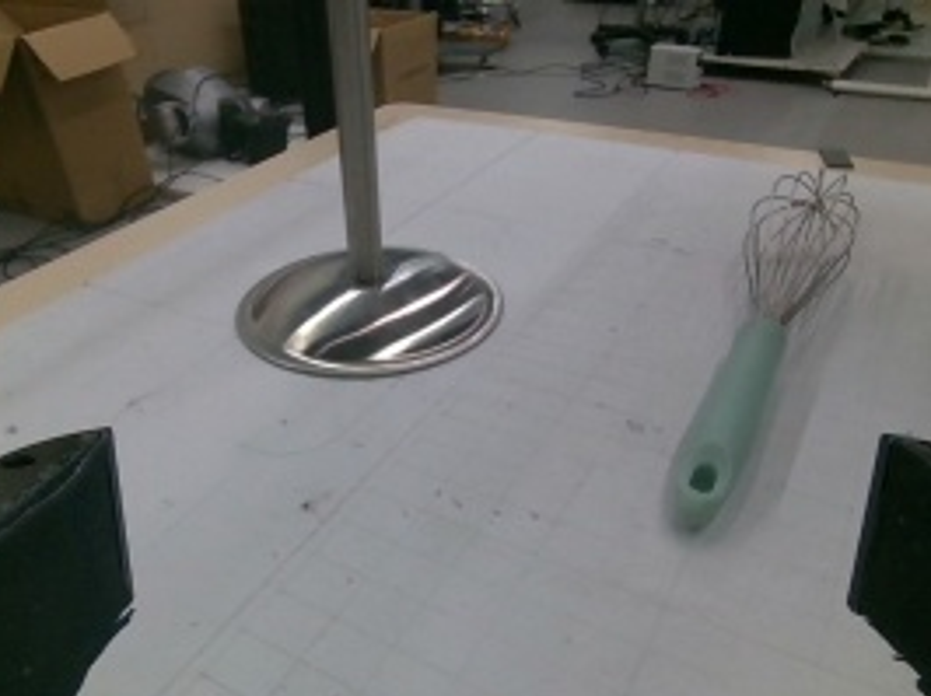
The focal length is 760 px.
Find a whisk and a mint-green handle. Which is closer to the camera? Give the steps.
Whisk: at (803, 218), depth ≈ 51.3 cm
Mint-green handle: at (708, 463), depth ≈ 28.5 cm
Compare the depths: 28.5 < 51.3
Closer: mint-green handle
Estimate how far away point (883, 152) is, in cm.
246.8
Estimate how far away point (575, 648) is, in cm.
24.3
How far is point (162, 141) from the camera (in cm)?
246.3
